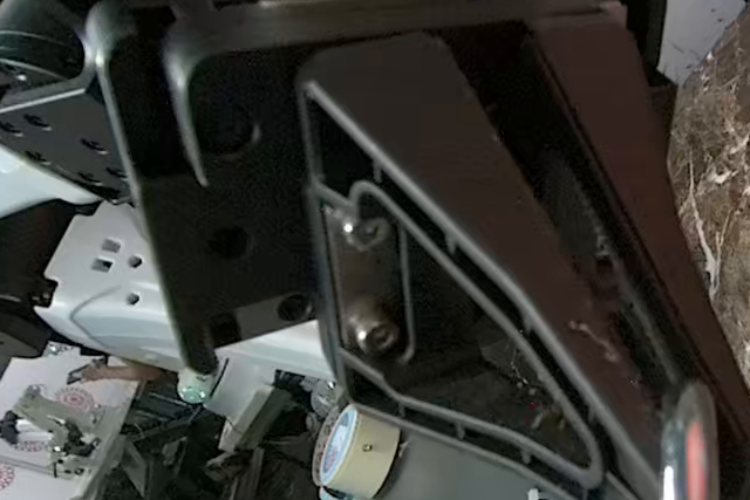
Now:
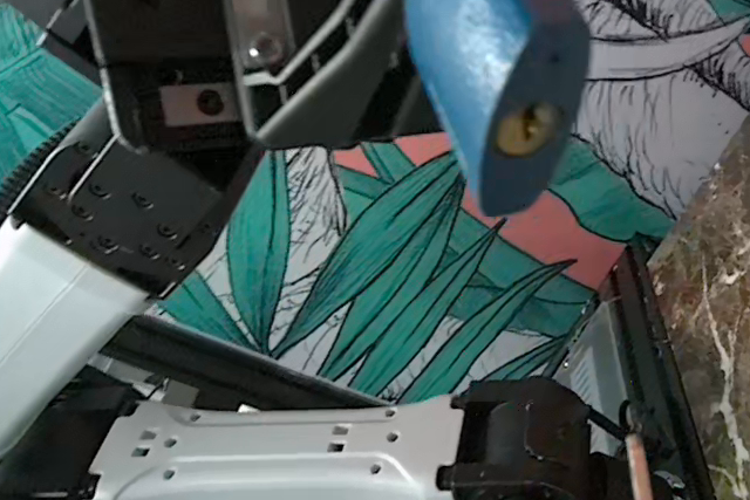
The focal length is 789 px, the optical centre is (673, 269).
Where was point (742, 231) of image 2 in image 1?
[735, 129]
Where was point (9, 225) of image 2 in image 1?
moved
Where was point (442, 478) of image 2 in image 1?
moved
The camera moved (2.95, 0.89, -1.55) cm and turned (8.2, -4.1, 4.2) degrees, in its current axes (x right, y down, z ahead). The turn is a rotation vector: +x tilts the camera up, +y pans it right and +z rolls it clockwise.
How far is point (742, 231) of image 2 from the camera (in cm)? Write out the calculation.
Same point in image 1: (735, 129)
Lens distortion: small, but non-square pixels can throw off triangulation
Depth by eye ≈ 59.1 cm
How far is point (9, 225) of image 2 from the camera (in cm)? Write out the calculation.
Same point in image 1: it moved, so can't triangulate
Depth by eye ≈ 28.8 cm
